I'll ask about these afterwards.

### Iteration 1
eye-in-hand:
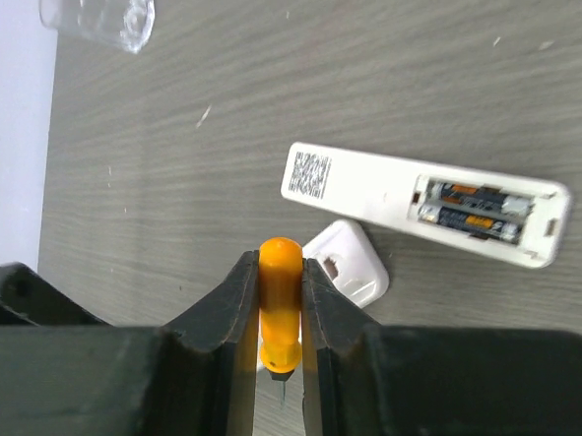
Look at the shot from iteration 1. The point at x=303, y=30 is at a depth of two hundred seventy millimetres.
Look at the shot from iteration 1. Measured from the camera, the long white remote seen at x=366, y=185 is two hundred six millimetres away.

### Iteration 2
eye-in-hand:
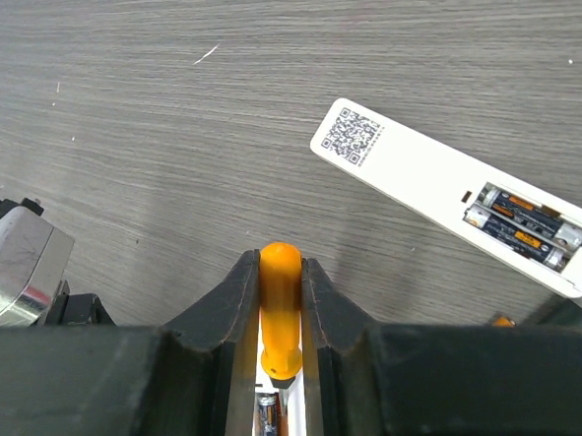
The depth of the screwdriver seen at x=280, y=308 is one hundred thirty-seven millimetres.
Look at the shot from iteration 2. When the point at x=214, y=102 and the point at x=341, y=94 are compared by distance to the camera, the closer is the point at x=341, y=94.
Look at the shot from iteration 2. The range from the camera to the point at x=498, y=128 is one hundred ninety-nine millimetres.

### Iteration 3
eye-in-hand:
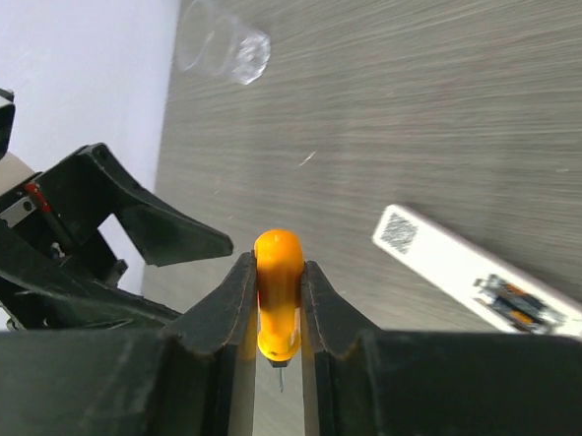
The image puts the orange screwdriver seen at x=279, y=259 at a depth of one hundred twenty-three millimetres.
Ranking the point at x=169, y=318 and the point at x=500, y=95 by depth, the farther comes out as the point at x=500, y=95.
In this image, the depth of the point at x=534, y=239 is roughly two hundred forty-six millimetres.

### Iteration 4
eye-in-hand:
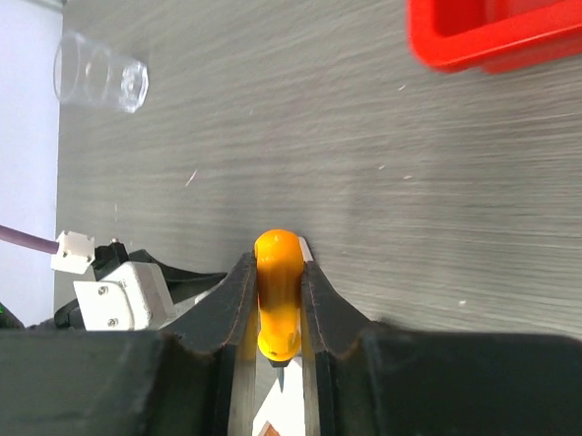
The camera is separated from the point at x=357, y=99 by two hundred ninety-seven millimetres.

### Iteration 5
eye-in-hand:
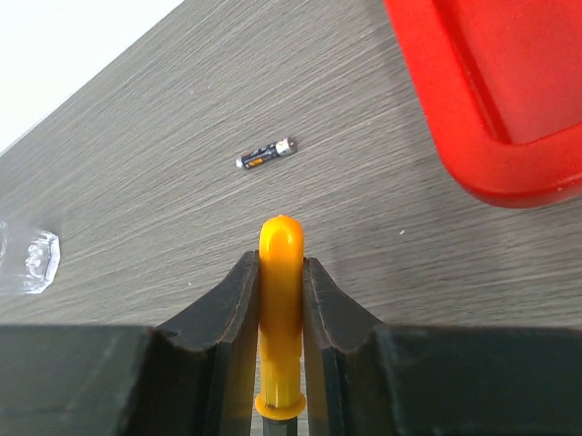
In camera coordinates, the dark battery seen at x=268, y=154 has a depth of two hundred forty millimetres.
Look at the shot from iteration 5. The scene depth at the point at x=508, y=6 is one hundred seventy-eight millimetres.
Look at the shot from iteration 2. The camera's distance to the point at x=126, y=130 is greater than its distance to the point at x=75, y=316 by one hundred fifty-one millimetres.

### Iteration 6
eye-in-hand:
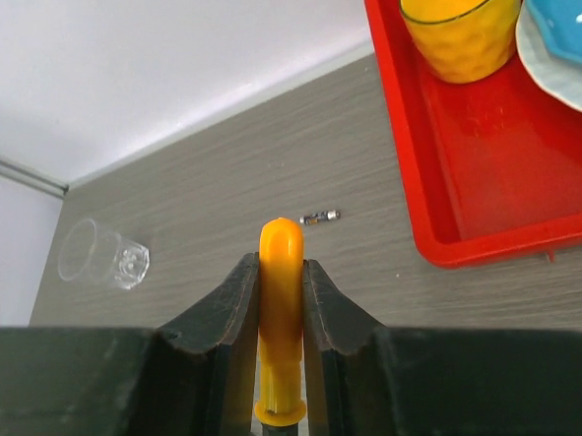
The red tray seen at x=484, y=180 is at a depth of three hundred twenty-one millimetres.
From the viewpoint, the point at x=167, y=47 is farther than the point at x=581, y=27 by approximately two hundred eighteen millimetres.
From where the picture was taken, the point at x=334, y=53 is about four hundred seventy-four millimetres away.
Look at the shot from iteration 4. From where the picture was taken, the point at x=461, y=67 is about one hundred eighty millimetres away.
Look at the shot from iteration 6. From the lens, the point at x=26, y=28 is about four hundred fifty-four millimetres away.
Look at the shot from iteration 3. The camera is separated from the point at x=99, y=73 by six hundred ninety-eight millimetres.
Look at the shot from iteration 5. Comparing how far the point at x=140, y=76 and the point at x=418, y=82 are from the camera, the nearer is the point at x=418, y=82.
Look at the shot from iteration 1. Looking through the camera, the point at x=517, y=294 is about one hundred seventy-four millimetres away.
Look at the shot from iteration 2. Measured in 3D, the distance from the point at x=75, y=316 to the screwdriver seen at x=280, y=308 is one hundred two millimetres.
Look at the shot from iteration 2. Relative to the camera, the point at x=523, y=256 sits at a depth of one hundred seventy millimetres.
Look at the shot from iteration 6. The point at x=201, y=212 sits five hundred thirteen millimetres from the camera.
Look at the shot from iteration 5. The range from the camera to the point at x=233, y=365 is sixty-six millimetres.
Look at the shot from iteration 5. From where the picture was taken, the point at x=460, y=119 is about one hundred four millimetres away.
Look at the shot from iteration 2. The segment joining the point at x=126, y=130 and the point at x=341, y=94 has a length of one hundred ninety millimetres.
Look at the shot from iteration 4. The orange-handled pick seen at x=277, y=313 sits one hundred thirty-eight millimetres from the camera.
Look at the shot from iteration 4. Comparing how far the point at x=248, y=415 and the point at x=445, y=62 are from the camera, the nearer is the point at x=248, y=415.
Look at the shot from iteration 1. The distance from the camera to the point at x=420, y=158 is two hundred eight millimetres.
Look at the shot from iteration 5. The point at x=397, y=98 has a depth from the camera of two hundred five millimetres.
